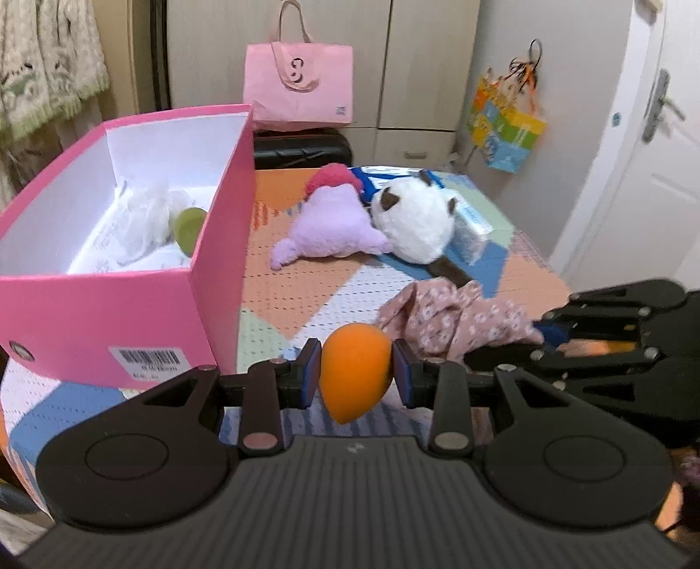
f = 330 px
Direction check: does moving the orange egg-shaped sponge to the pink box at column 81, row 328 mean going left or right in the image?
left
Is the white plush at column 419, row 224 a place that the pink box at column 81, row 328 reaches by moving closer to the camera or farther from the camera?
farther
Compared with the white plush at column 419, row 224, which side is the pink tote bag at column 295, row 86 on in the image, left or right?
left
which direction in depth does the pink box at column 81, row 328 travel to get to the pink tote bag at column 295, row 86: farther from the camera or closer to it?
farther
